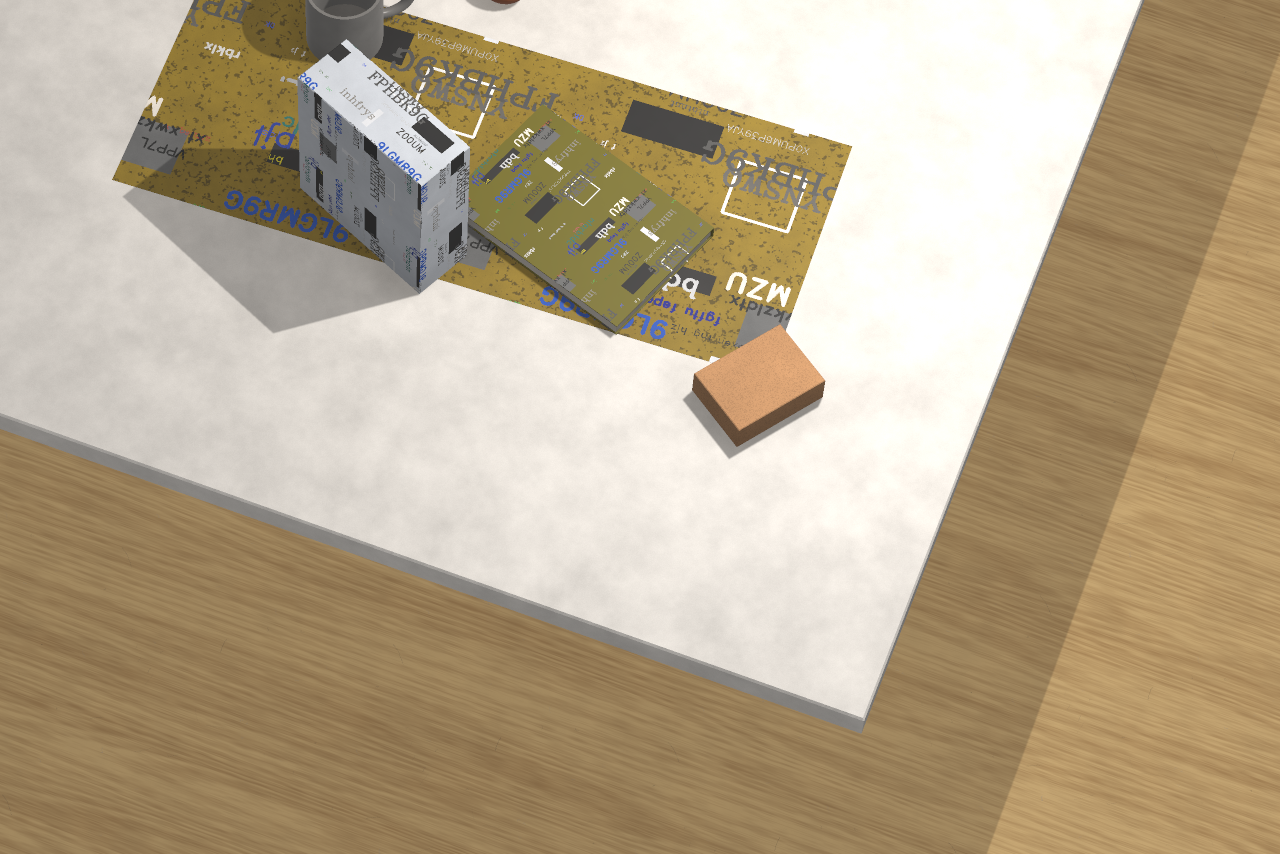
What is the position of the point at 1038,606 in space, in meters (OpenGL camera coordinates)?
(0.442, -0.199, -5.173)

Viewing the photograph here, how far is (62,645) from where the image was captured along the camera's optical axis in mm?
5090

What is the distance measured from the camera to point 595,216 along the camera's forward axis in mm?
4457

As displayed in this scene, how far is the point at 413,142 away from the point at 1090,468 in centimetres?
125.5

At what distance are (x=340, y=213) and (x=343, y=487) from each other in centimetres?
28.7

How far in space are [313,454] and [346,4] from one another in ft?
1.652

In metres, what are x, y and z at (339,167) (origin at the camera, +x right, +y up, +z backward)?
(-0.282, 0.243, -4.370)

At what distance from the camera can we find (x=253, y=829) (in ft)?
16.383

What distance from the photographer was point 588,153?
14.737ft

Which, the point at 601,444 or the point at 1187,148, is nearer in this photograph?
the point at 601,444

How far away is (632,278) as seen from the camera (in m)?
4.425

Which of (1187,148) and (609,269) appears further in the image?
(1187,148)

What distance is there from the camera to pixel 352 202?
4.401 meters

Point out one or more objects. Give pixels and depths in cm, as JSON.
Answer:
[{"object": "box", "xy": [383, 166], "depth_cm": 429.1}]

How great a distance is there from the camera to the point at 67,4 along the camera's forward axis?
14.979 ft

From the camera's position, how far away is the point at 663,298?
4434 millimetres

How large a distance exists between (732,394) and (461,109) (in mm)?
421

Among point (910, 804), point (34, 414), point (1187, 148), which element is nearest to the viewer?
point (34, 414)
